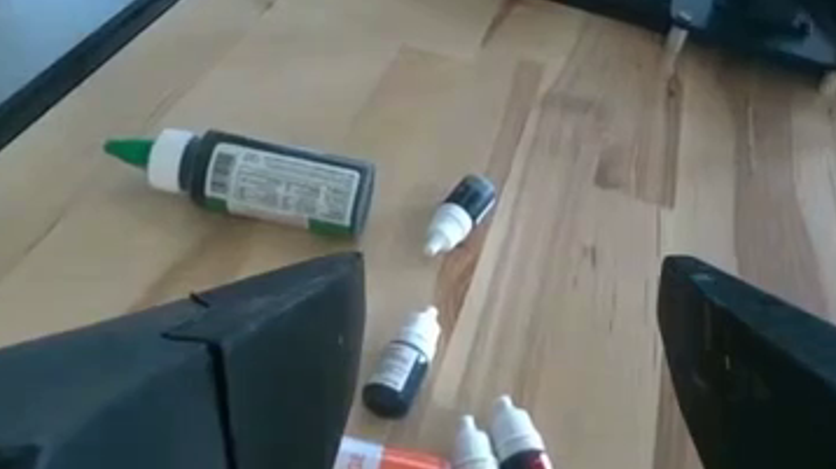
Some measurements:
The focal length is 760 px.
> Based on the image, is the green tube more than 10 mm across? Reply YES or NO.
YES.
> Please say which way the green tube must be moved horizontally for it to be centred in this photo.
right
